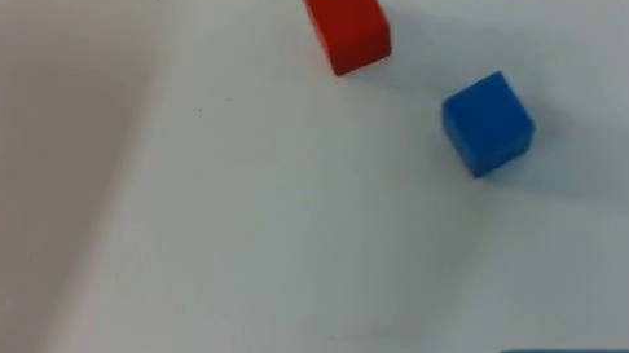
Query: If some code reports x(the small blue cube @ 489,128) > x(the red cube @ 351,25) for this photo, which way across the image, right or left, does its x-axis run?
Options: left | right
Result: right
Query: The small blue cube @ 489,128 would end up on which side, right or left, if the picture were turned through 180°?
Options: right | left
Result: left
